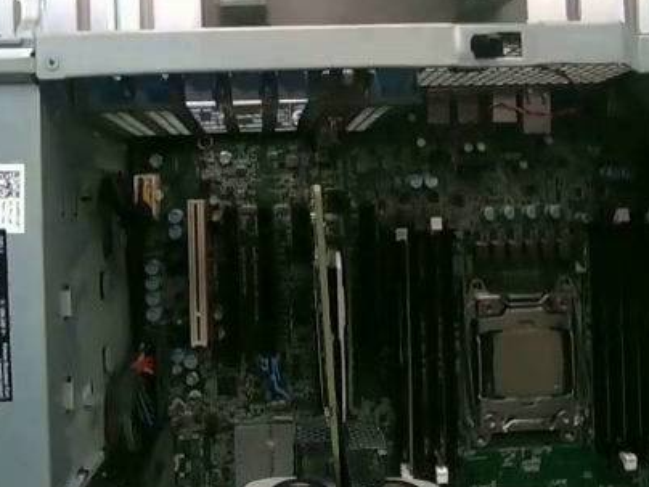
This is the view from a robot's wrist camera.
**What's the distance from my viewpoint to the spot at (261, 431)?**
The depth is 387 millimetres.

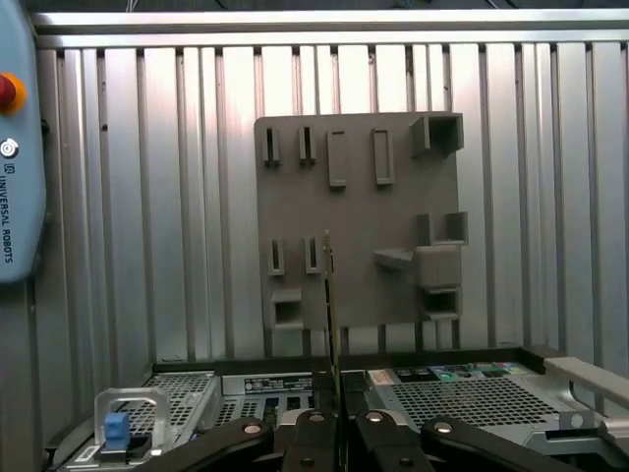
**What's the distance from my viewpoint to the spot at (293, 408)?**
The depth is 355 millimetres.

